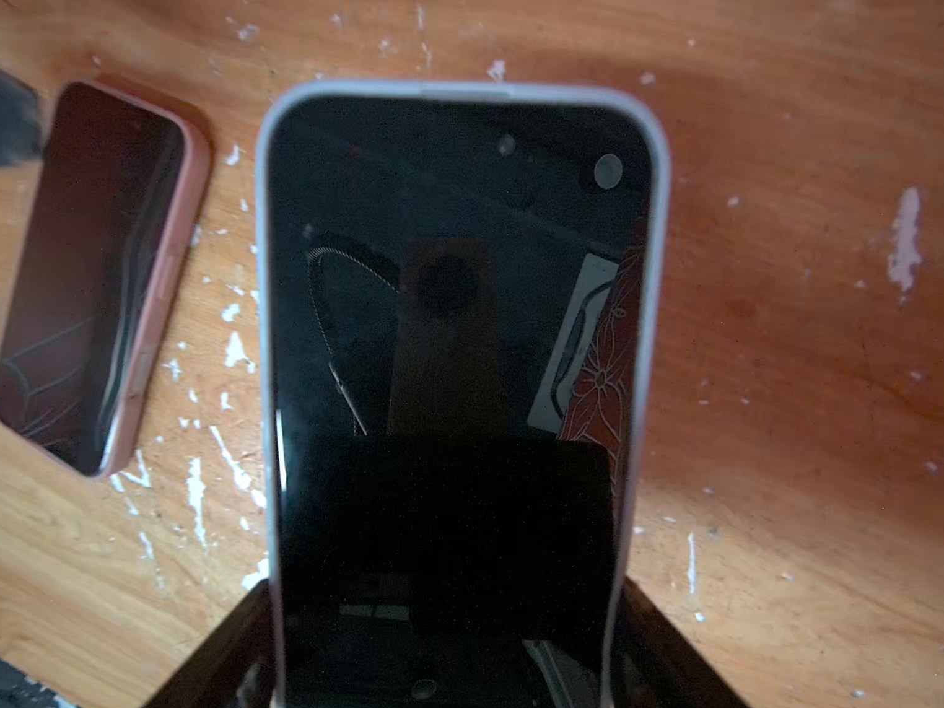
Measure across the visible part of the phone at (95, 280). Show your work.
Actual size: about 14.9 cm
Edges: (51, 455), (142, 99)
Size in the image = sqrt((142 - 51)^2 + (455 - 99)^2) = 367 px
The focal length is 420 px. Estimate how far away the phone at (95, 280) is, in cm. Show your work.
Distance = focal length * actual size / size in the image = 420 * 14.9 / 367 = 17.1 cm
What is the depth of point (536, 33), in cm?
14.4
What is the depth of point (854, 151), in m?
0.129
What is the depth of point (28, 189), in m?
0.191
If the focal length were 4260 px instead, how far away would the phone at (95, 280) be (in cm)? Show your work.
Distance = focal length * actual size / size in the image = 4260 * 14.9 / 367 = 173.0 cm
